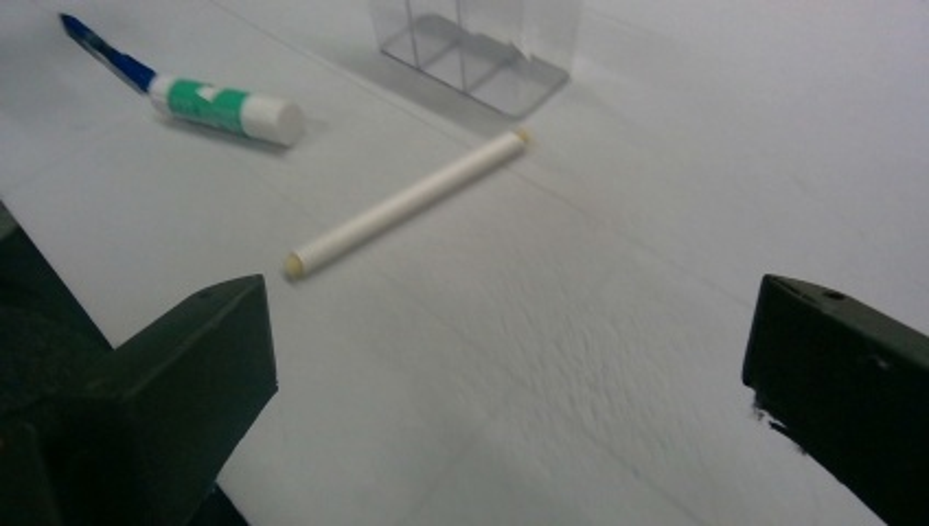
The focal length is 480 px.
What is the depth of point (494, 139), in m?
0.280
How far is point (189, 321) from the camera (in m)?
0.071
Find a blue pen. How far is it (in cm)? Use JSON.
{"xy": [134, 71], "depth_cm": 32.8}
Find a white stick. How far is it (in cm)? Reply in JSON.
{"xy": [314, 255], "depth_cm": 23.1}
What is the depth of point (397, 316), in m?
0.222
